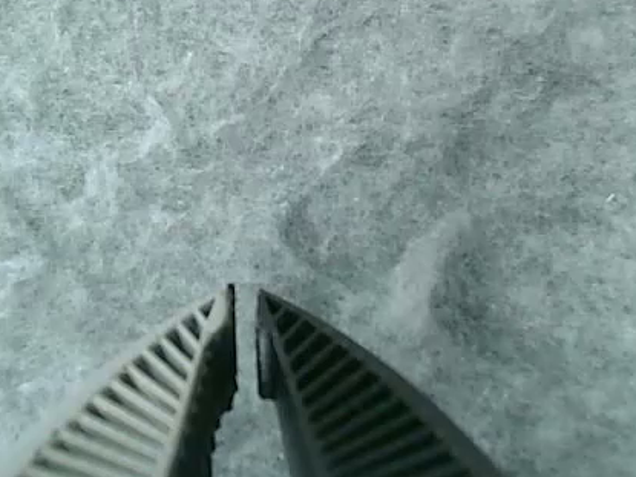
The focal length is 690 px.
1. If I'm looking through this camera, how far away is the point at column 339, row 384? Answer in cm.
I'd say 10.8 cm.
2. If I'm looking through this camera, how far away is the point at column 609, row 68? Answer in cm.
I'd say 17.1 cm.
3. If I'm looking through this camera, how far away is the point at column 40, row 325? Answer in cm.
I'd say 15.4 cm.
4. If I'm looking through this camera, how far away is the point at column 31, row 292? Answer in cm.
I'd say 15.6 cm.
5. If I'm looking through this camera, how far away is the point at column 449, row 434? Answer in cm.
I'd say 9.2 cm.
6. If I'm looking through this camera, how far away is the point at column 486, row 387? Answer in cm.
I'd say 14.7 cm.
